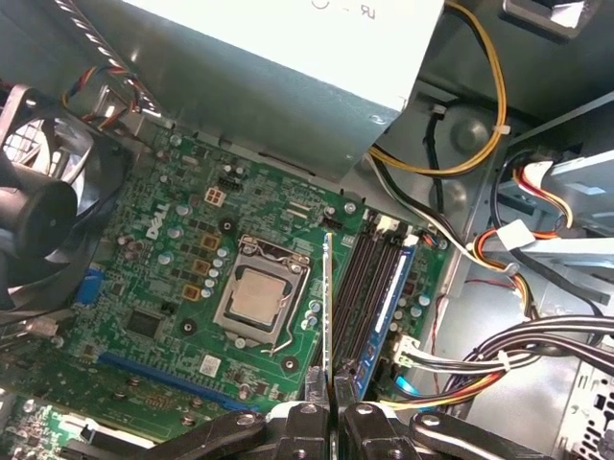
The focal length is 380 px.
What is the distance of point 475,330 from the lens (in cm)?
29.5

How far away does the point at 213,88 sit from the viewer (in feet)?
0.596

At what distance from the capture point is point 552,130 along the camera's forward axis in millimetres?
239

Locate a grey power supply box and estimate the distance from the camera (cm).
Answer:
(270, 57), 13.1 cm

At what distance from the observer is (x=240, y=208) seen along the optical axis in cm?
27.0

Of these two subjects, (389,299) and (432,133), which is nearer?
(389,299)

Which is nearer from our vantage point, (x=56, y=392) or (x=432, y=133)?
(x=56, y=392)

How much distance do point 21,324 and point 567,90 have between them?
1.215 feet

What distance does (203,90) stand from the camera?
0.189m

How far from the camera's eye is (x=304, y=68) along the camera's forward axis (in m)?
0.132

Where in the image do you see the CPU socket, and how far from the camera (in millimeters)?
(257,298), 262 millimeters

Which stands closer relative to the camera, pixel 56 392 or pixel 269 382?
pixel 56 392

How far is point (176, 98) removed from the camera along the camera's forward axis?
0.220 meters

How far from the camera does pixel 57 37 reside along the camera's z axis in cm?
16.8

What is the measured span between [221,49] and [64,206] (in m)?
0.101

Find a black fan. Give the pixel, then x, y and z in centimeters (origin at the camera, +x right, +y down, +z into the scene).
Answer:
(34, 212), at (-11.0, -0.9, 15.2)

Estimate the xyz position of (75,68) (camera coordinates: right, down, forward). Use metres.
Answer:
(-0.113, -0.082, 0.184)

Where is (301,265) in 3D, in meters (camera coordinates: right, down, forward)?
(-0.003, 0.022, 0.267)

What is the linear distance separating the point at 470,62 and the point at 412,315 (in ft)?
0.576

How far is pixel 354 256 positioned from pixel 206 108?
0.136 m
